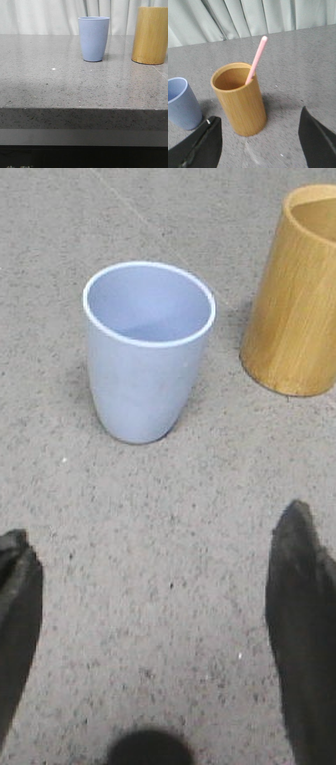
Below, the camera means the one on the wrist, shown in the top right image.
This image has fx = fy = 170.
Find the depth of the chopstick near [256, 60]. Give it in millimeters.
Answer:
257
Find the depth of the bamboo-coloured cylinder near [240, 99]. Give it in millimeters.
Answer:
289
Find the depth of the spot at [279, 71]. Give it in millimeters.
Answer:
493
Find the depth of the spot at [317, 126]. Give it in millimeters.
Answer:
92
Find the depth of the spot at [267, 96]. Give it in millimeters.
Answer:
430
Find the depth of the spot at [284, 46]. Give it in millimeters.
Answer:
584
